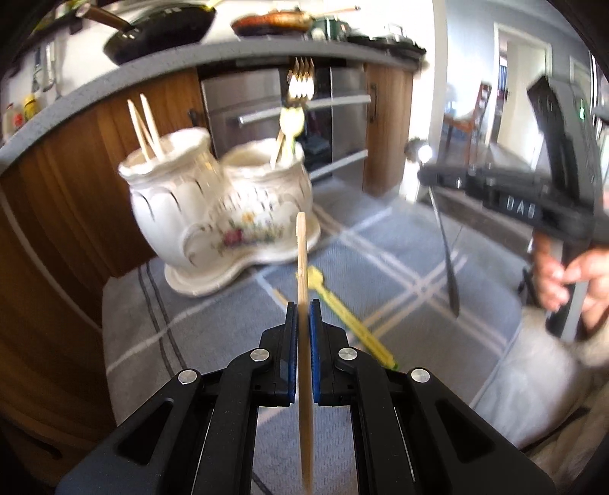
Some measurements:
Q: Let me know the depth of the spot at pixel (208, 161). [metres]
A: Around 0.170 metres.
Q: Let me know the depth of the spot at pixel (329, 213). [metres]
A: Around 0.330 metres.
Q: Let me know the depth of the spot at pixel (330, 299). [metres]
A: Around 0.221 metres.
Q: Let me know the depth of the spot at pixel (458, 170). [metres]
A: Around 0.145 metres.
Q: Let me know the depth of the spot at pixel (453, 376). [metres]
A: Around 0.152 metres.
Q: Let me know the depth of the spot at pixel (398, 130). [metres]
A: Around 0.957 metres.
